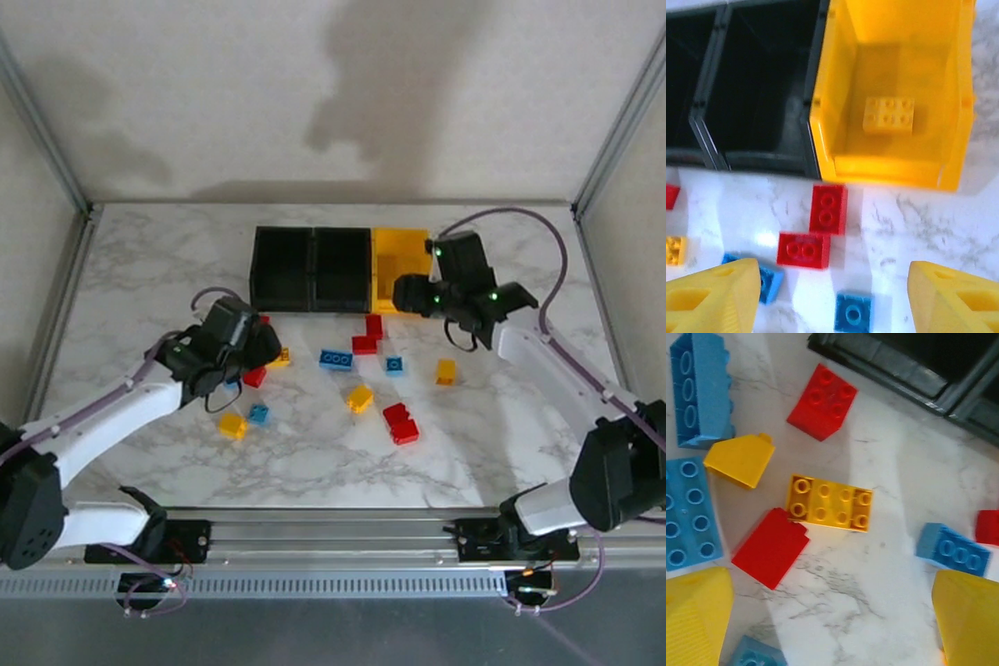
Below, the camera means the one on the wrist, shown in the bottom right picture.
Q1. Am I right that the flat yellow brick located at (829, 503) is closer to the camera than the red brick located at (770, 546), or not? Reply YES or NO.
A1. NO

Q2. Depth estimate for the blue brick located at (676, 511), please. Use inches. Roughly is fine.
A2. 6 in

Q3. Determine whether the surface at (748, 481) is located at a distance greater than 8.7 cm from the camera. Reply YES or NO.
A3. YES

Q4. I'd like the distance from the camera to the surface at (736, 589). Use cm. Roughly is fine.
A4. 18 cm

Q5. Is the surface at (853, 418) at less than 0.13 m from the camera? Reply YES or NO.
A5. NO

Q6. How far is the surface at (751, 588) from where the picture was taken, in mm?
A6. 187 mm

